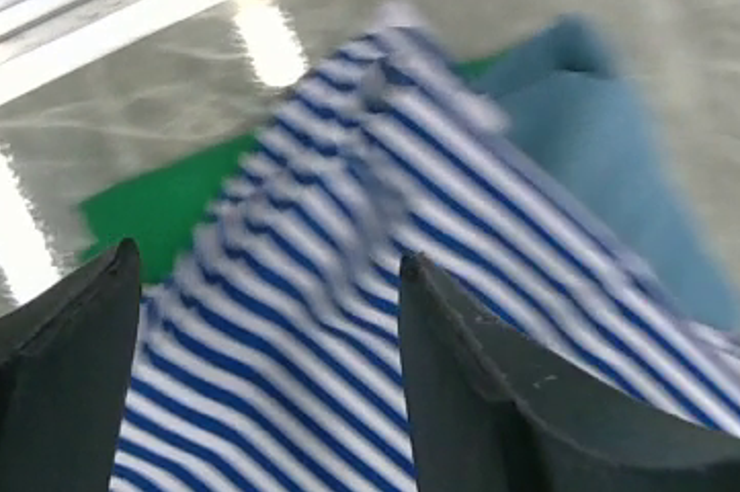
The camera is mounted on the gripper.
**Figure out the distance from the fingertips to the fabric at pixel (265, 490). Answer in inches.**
~5.5 inches

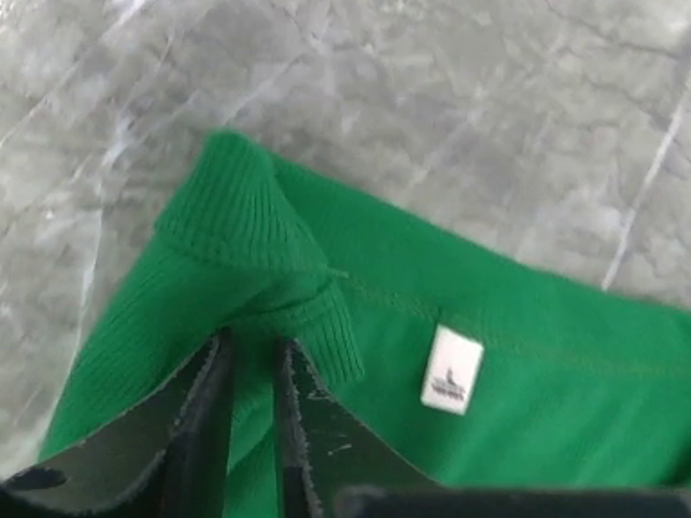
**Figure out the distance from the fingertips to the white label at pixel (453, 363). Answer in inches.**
~2.2 inches

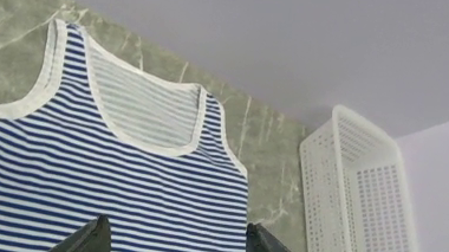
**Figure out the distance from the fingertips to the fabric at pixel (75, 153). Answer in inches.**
~16.4 inches

